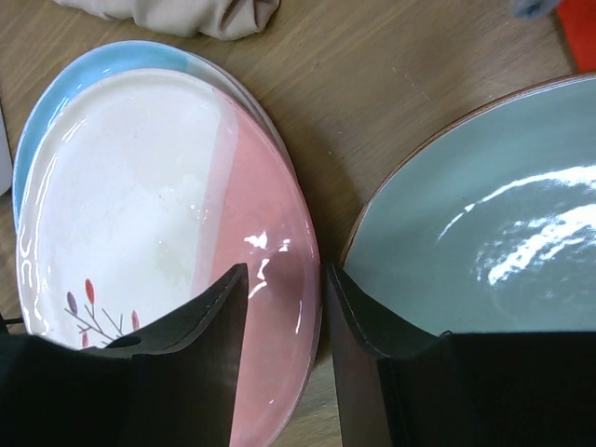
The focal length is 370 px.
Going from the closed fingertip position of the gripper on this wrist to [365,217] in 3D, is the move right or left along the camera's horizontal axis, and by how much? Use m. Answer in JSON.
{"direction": "right", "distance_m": 0.033}

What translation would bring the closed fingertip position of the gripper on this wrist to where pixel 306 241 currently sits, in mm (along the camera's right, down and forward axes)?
(9, -12, 15)

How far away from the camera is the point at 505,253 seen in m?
0.15

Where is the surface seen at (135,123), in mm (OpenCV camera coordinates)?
(-89, -55, 196)

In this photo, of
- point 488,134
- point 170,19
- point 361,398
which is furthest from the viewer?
point 170,19

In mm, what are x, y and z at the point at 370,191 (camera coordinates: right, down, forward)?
(33, -16, 175)

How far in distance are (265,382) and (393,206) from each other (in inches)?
4.19

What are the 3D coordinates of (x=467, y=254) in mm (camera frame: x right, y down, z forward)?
(71, 12, 154)

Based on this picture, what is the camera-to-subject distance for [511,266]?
0.492ft

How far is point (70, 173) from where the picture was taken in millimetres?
220

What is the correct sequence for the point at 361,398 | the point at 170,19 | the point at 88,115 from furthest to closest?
the point at 88,115
the point at 170,19
the point at 361,398

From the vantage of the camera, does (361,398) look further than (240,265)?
No

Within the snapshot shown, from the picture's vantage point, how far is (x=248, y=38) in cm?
19.0

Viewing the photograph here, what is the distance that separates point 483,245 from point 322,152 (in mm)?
85

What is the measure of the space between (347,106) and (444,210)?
6.7 centimetres

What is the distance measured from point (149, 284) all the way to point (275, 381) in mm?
89

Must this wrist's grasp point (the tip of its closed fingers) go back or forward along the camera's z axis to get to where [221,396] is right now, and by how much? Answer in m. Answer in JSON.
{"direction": "back", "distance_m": 0.050}

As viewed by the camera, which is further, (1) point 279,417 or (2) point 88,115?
(2) point 88,115

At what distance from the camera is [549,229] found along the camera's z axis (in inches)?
5.60

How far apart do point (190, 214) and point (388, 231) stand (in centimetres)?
10.2

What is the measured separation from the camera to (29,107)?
264mm

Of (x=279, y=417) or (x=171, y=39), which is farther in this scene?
(x=171, y=39)

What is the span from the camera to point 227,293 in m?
0.11

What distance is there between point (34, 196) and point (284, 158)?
0.17 metres

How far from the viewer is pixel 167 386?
61 mm

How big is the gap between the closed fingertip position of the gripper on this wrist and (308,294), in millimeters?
24

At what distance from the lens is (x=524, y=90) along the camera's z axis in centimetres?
12.9
